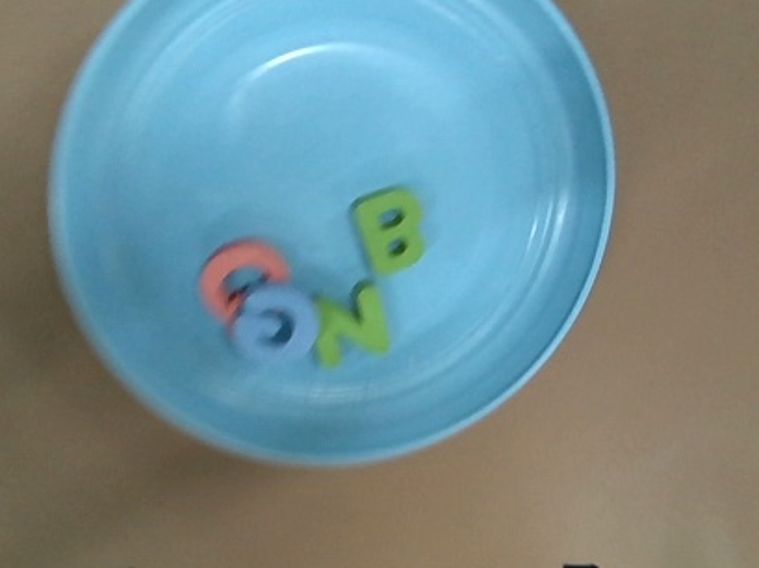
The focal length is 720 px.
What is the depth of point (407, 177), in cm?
27.2
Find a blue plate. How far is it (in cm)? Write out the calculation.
Pixel: (320, 73)
Opposite edges: (51, 187), (613, 187)
Size in pixels = 613 - 51 = 562 px
Physical size ≈ 19.4 cm
Depth = focal length · physical size / size in pixels = 720 · 19.4 / 562 = 24.9 cm
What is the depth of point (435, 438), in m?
0.295
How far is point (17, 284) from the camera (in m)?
0.258
